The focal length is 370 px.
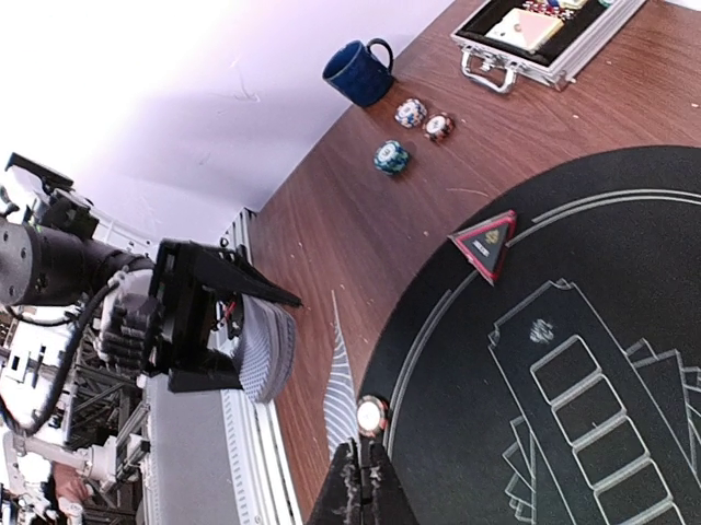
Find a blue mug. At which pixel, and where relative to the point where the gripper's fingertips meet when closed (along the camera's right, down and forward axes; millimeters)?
(358, 71), offset (3, -347, 436)

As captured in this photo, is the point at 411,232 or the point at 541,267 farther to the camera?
the point at 411,232

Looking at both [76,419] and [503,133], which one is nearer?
[503,133]

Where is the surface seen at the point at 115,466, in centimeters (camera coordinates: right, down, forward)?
(-68.9, 59.4, 79.6)

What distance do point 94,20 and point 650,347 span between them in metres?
0.848

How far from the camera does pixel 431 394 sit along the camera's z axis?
0.305 metres

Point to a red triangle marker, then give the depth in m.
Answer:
(485, 241), 0.324 m

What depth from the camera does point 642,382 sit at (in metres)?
0.188

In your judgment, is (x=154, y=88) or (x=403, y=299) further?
(x=154, y=88)

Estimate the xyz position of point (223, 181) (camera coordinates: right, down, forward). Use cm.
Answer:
(-28.0, -16.7, 74.5)

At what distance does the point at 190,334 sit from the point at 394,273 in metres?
0.221

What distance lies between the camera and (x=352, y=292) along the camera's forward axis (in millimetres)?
436

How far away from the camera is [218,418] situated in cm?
53.7

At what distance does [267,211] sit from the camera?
0.704m

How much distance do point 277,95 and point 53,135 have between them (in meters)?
0.487

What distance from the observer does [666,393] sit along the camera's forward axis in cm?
17.3

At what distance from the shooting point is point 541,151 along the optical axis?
1.052 feet

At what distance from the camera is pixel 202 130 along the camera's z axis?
0.659 metres

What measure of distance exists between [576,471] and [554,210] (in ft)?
0.691
